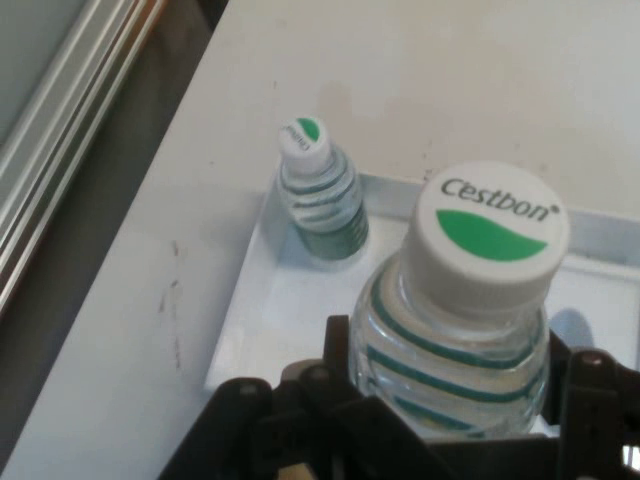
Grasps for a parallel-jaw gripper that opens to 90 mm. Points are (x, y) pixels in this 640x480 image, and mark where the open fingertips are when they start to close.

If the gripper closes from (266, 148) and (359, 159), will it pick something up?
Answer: Yes

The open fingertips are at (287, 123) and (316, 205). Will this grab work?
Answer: Yes

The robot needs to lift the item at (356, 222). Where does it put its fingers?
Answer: [[255, 169], [363, 146]]

